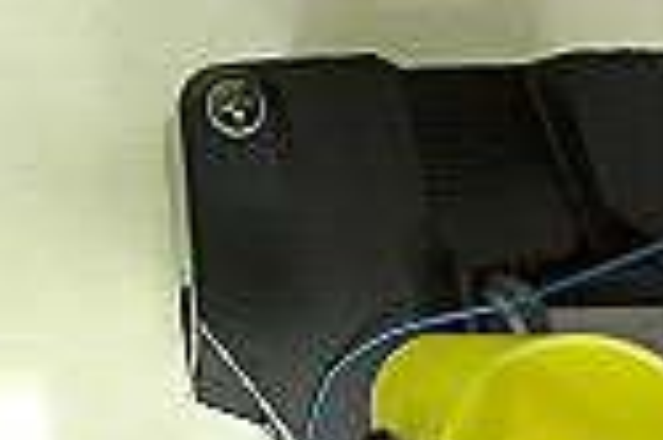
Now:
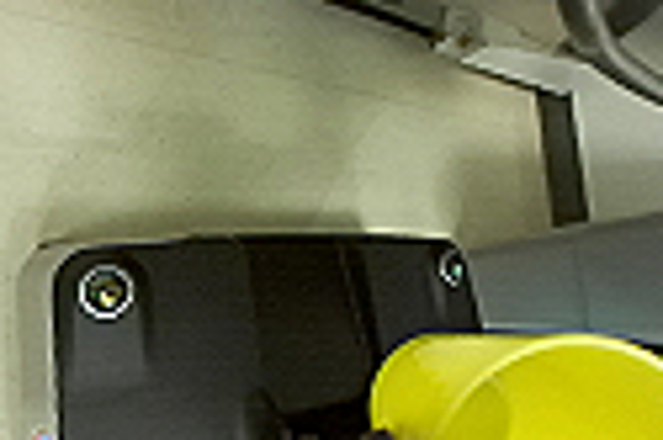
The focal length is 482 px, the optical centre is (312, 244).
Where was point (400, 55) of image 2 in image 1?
out of view
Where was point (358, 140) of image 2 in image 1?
out of view
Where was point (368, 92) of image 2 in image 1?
out of view
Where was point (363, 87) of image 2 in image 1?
out of view
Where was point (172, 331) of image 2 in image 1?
[313, 155]
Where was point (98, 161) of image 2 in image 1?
[246, 39]
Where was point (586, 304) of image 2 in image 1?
out of view
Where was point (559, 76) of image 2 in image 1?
out of view
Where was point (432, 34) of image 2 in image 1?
out of view
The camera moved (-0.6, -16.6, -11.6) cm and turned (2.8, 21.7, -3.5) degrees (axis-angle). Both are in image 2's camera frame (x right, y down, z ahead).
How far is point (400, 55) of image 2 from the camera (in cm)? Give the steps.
Same point in image 1: out of view, so can't triangulate
Depth ≈ 123.8 cm
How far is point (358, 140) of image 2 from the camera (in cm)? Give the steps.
Same point in image 1: out of view, so can't triangulate
Depth ≈ 112.2 cm
